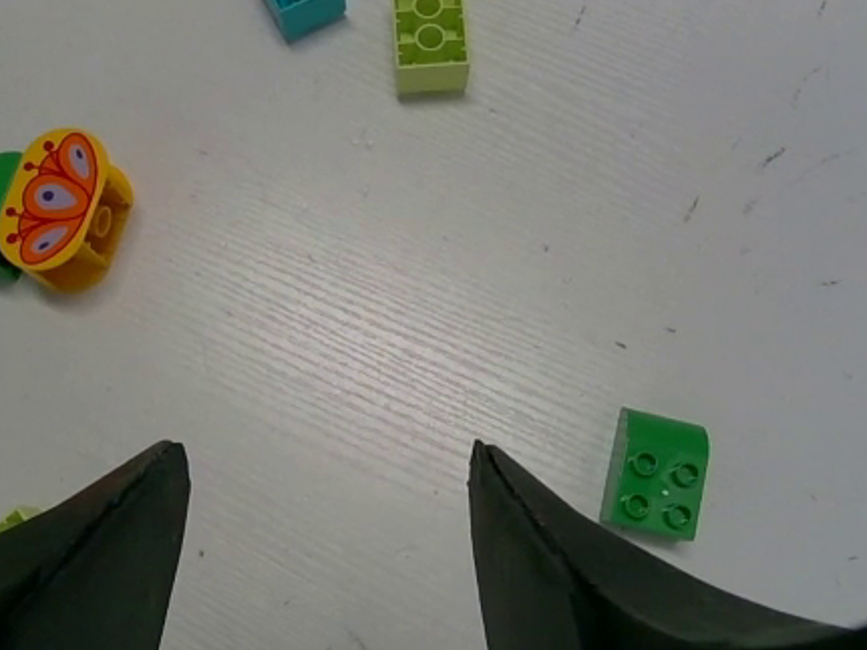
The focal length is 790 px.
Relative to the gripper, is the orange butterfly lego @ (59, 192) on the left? Yes
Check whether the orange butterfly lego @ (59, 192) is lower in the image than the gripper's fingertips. No
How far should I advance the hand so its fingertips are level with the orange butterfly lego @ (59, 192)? Roughly 17.9 centimeters
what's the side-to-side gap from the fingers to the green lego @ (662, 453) 12.0 centimeters right
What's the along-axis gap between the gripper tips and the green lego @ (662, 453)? Roughly 8.4 centimeters
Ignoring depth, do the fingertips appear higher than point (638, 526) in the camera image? Yes
